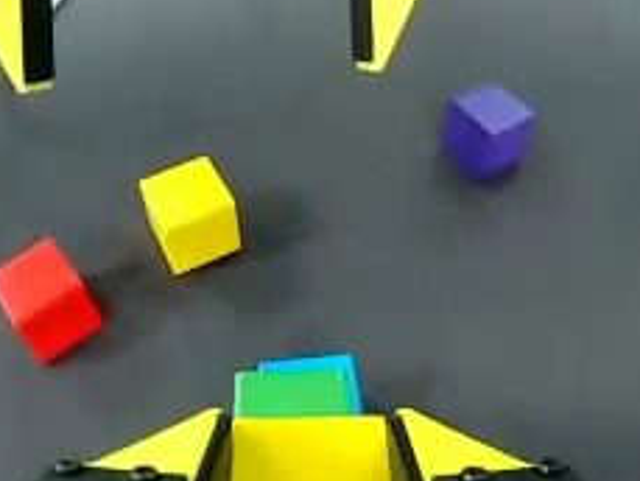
**Question:** Guess how far the yellow cube @ <191, 211> is from the lens.
(A) 132 millimeters (B) 223 millimeters (C) 376 millimeters (D) 633 millimeters
**Answer:** (B)

**Question:** Across, is the yellow cube @ <191, 211> bigger than 64 millimeters?
(A) Yes (B) No
**Answer:** (B)

**Question:** Which one is more distant from the lens: the red cube @ <48, 306> or the purple cube @ <490, 124>?
(A) the purple cube (B) the red cube
**Answer:** (A)

